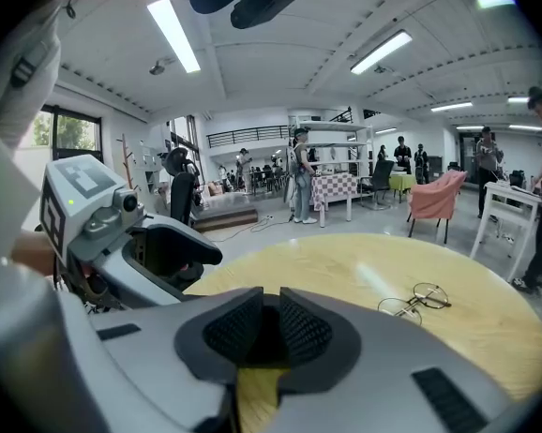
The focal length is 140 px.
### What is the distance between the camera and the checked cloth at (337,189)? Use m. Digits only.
1.96

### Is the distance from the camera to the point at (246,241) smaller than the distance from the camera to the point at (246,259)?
No

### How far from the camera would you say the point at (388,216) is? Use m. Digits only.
2.09

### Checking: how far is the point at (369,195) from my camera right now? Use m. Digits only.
3.25

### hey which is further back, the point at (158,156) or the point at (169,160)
point at (158,156)

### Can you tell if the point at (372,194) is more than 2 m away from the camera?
Yes

